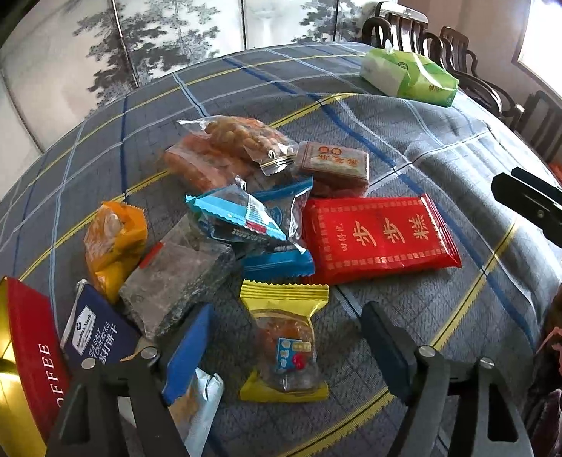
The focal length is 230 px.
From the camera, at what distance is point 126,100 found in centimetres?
31.1

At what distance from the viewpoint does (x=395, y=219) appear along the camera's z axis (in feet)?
0.431

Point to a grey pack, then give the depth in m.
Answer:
[175, 277], 0.101 m

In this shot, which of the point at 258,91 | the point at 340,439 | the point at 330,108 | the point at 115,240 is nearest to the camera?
the point at 340,439

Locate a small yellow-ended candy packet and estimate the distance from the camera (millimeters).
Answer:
[283,316], 97 millimeters

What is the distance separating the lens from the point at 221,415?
8.5 cm

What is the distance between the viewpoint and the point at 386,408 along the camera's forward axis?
8.3 centimetres

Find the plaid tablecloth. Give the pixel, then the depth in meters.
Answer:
(421, 319), 0.108 meters

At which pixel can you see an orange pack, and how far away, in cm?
(114, 240), 10.9 cm

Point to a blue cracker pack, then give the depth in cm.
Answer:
[97,334], 8.9 cm

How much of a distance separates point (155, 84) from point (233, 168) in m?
0.359

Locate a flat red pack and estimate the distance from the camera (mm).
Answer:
(379,237), 126 mm

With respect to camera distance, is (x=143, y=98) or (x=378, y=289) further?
(x=143, y=98)

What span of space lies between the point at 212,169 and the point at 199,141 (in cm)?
3.5

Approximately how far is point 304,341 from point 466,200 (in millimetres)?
179

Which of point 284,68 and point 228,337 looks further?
point 284,68

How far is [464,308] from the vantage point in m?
0.108

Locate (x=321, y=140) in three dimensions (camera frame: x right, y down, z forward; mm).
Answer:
(35, -78, 195)

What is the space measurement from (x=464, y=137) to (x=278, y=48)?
0.427 metres

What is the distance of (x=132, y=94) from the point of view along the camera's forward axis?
326 mm

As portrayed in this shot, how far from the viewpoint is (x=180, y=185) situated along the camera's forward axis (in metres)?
0.168

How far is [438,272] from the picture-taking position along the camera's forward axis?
124 mm

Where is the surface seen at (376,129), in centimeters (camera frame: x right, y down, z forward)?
(9.6, -10.1, 20.6)
